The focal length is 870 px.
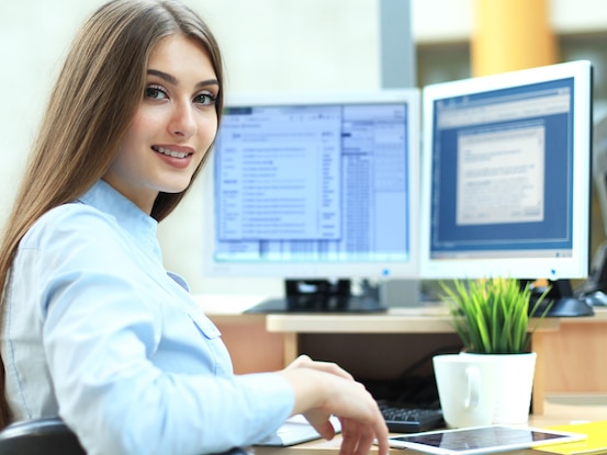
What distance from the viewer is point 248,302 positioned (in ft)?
5.90

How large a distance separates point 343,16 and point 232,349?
4619 millimetres

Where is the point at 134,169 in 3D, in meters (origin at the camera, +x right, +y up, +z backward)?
(-0.21, 0.07, -1.06)

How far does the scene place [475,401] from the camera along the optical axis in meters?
1.25

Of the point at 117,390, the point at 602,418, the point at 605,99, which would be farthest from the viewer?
the point at 605,99

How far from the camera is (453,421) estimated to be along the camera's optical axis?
4.19 feet

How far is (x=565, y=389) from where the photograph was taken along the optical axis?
1565 millimetres

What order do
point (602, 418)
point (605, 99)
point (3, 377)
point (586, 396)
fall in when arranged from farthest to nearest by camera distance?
point (605, 99)
point (586, 396)
point (602, 418)
point (3, 377)

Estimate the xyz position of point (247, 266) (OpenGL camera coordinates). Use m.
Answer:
(-0.11, -0.08, -1.77)

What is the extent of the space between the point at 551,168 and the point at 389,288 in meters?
0.70

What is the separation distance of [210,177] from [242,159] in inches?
2.9

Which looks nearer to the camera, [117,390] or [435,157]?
[117,390]

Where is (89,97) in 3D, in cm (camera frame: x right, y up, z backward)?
(-25, 15, -101)

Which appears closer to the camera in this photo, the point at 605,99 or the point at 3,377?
the point at 3,377

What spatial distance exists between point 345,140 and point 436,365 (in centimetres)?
60

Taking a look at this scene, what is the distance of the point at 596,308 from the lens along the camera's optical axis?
1.64 metres

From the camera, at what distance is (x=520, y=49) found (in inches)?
205

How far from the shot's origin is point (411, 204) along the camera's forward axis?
5.65ft

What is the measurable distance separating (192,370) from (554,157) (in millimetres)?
840

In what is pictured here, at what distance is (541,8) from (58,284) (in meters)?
5.02

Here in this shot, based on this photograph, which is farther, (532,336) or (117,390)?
(532,336)

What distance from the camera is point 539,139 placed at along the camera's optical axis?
60.3 inches

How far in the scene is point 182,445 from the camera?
0.77 m
